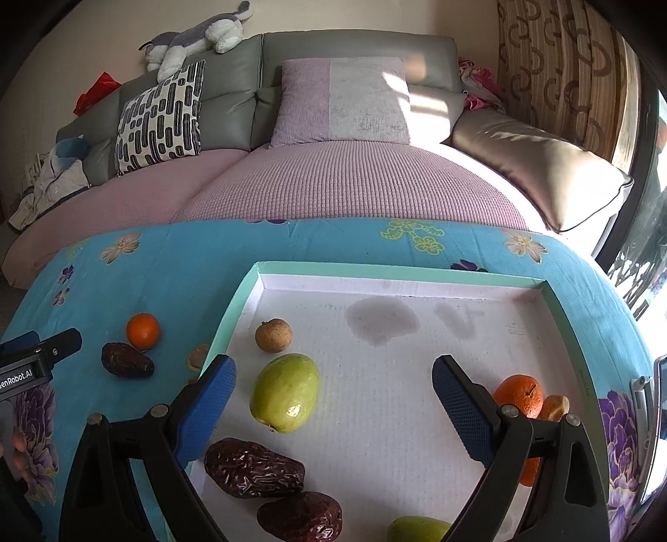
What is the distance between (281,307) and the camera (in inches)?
8.63

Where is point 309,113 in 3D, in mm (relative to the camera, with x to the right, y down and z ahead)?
(-61, -461, 565)

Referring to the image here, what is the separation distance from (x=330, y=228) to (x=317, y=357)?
175 millimetres

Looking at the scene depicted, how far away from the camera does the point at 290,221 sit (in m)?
0.326

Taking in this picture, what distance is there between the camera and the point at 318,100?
0.557 m

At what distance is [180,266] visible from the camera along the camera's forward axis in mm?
266

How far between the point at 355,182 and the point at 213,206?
9.68 inches

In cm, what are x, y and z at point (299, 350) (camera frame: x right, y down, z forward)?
(-2.5, 4.8, 18.8)

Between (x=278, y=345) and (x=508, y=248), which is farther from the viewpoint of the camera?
(x=508, y=248)

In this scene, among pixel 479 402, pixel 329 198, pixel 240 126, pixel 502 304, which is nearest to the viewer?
pixel 479 402

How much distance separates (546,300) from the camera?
192mm

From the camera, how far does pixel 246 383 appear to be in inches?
6.63

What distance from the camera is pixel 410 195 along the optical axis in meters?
0.375

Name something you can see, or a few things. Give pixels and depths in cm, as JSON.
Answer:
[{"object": "teal-rimmed tray", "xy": [438, 273], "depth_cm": 20.9}, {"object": "green mango-like fruit", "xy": [286, 392], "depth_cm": 12.9}, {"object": "small brown round fruit", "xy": [273, 334], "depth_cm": 17.5}]

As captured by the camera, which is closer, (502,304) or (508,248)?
(502,304)

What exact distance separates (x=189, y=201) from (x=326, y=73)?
536 millimetres

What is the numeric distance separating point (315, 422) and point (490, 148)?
756 mm

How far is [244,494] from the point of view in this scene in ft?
0.314
